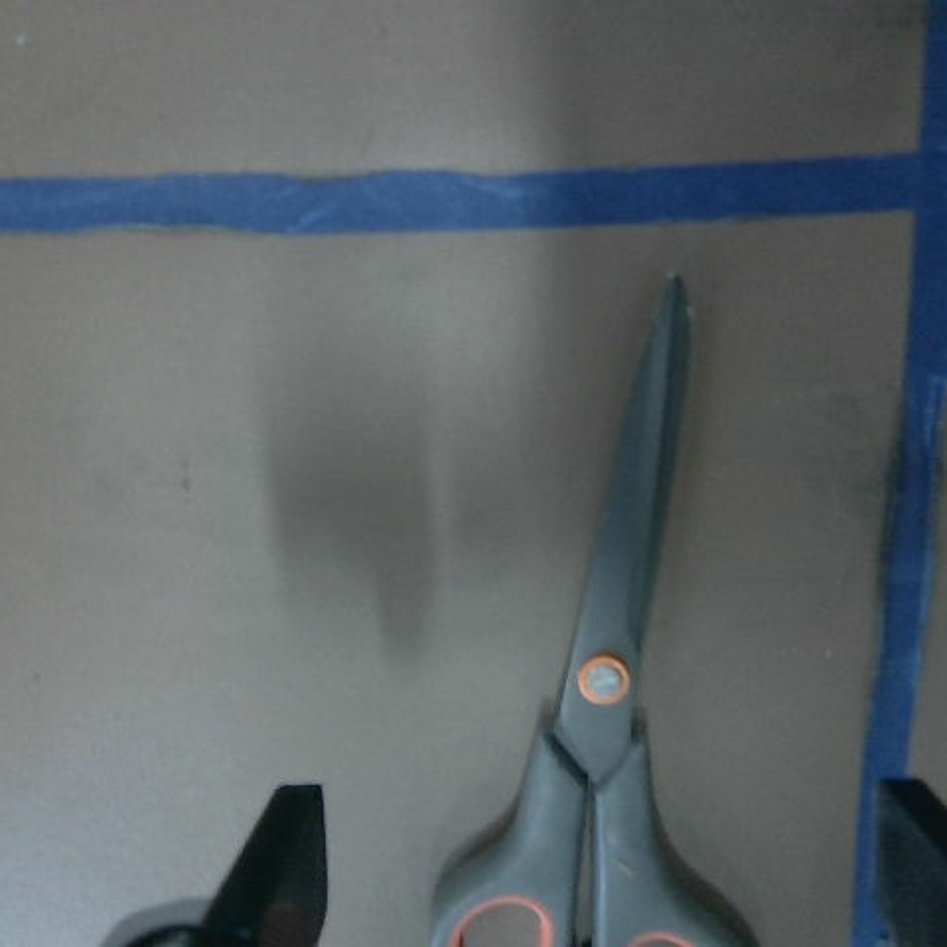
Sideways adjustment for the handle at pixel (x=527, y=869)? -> Left by 11 mm.
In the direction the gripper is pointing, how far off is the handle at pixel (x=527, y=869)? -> 41 mm.
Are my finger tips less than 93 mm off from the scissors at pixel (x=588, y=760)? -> Yes.
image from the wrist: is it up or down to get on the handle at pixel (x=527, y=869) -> Down.
